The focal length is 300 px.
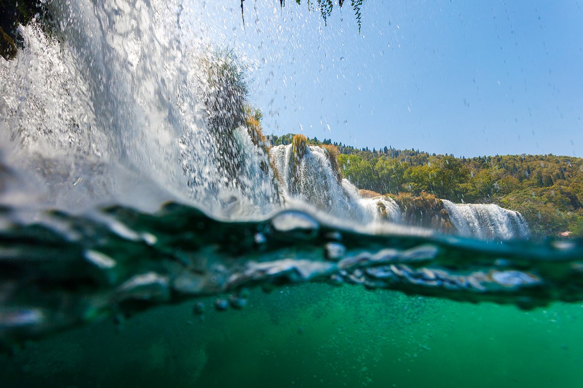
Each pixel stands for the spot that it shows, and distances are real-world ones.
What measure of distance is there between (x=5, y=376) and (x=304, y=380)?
3.53m

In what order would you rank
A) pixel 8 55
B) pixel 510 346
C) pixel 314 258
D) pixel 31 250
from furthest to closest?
pixel 8 55, pixel 510 346, pixel 314 258, pixel 31 250

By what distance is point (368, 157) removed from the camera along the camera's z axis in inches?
1361

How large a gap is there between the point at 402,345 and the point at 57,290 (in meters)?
4.53

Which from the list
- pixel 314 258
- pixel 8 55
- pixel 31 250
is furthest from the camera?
pixel 8 55

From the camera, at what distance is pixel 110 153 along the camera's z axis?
24.2ft

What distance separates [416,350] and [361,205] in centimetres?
1090

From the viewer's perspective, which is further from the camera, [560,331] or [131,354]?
[560,331]

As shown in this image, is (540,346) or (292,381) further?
(540,346)

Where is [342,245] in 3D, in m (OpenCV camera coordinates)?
(0.47, 0.47, 2.79)

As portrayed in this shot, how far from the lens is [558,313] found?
172 inches

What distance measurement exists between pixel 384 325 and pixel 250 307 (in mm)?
2100

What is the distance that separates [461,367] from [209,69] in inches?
420

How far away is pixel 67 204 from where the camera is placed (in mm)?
2439

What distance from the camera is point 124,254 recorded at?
2.20 m

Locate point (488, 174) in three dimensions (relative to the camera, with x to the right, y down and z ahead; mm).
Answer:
(21203, -2112, 32469)

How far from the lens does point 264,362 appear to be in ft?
13.2

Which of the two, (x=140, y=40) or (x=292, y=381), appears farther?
(x=140, y=40)

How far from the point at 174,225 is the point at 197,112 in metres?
7.81

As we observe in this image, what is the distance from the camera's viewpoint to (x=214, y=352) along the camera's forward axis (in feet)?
13.2

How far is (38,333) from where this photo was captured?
2406mm

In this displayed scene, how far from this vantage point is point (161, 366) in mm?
3762

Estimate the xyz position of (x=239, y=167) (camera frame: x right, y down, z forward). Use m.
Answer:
(-1.68, -0.88, 9.84)
